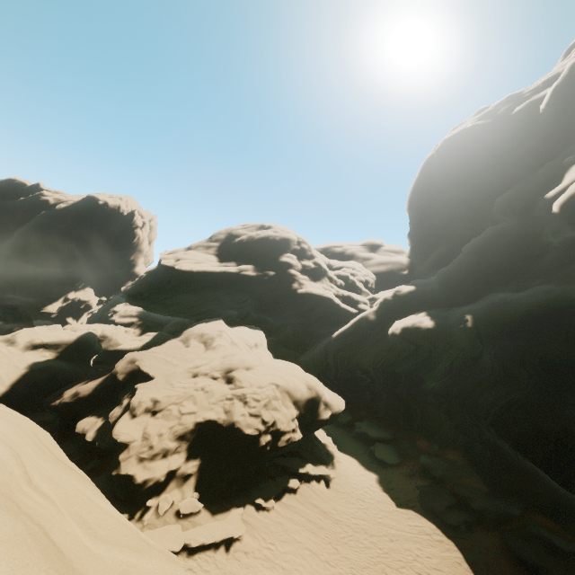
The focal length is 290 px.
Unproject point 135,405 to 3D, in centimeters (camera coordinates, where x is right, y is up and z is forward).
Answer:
(-910, -706, 1717)

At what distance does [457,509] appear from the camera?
1880cm

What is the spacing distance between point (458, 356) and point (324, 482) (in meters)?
15.7

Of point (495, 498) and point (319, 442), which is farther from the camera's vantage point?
point (319, 442)

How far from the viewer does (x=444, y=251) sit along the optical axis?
167 feet

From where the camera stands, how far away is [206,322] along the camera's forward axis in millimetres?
30062

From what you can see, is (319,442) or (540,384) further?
(319,442)

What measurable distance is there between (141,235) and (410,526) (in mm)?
67473

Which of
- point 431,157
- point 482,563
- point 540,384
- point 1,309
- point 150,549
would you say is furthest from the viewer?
point 431,157

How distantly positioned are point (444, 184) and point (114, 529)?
71.8 meters

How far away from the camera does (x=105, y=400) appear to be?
20.4 meters

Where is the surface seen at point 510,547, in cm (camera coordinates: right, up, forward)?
(1243, -1448, 1600)

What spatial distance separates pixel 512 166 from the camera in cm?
4200

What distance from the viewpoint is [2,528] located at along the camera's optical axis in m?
3.37

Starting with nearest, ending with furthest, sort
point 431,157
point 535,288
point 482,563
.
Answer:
point 482,563, point 535,288, point 431,157

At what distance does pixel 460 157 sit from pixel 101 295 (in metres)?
78.8

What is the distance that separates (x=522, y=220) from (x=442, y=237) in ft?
84.6

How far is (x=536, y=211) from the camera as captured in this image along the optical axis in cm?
3022

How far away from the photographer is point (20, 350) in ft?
103

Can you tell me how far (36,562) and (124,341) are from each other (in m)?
54.8

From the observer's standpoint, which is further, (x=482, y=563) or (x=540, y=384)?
(x=540, y=384)

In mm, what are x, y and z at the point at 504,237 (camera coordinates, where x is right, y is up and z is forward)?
(23820, 5474, 31562)

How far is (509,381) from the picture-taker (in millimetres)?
20359
